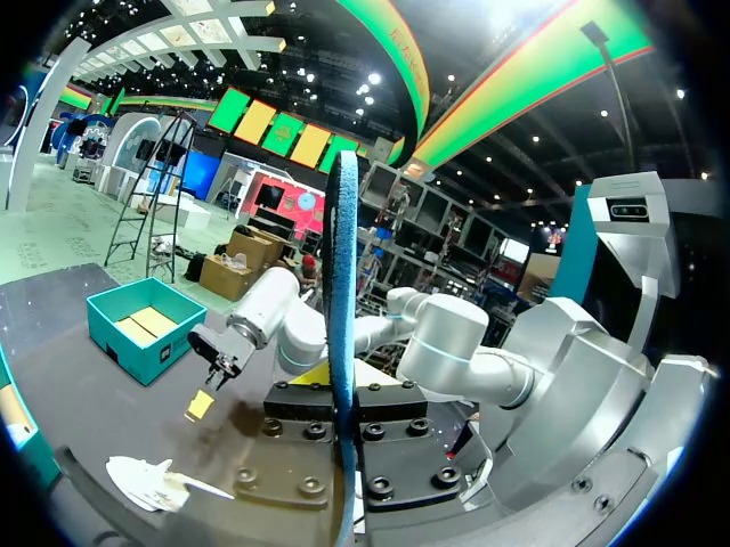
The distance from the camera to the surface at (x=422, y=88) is 12.6 feet.
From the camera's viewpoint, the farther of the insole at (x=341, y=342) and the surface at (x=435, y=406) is the surface at (x=435, y=406).
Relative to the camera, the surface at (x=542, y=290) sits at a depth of 17.9 feet.
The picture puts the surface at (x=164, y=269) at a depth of 8.3 feet.
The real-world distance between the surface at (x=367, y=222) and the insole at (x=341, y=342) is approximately 8.5 feet.
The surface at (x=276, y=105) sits 20.2 feet from the camera.
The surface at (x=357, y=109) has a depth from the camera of 19.0 feet.
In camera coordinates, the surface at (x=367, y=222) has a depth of 8.5 feet.
